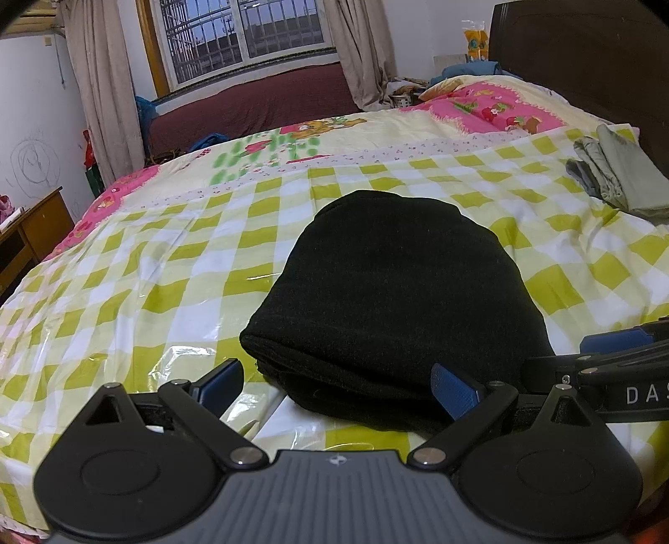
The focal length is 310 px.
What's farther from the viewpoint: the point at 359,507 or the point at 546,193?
point at 546,193
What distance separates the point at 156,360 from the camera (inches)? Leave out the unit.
9.7
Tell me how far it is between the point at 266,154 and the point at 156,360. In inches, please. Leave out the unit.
27.7
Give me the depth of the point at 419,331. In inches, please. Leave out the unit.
7.2
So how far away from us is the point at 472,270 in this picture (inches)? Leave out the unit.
9.1
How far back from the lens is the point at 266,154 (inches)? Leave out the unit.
31.1
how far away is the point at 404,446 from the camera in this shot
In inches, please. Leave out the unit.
6.7
